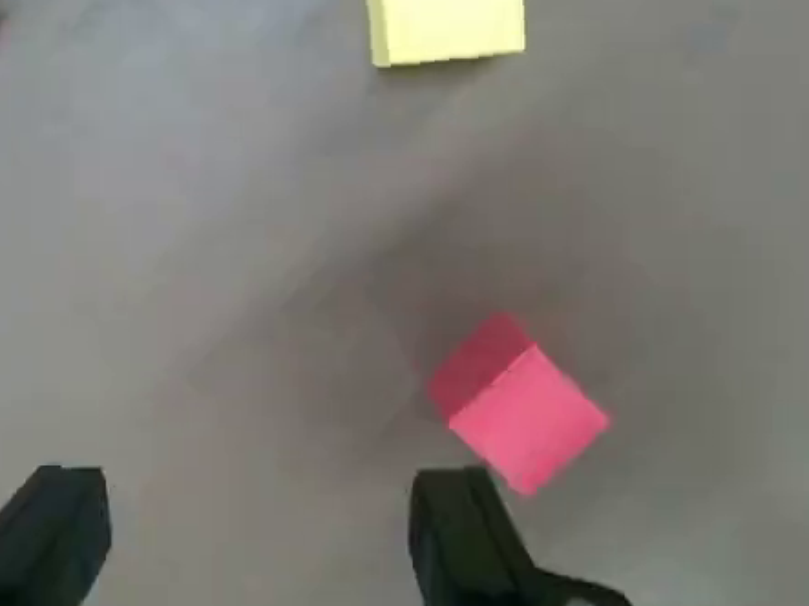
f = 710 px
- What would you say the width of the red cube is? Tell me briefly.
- 81 mm
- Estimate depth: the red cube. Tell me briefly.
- 350 mm from the camera.
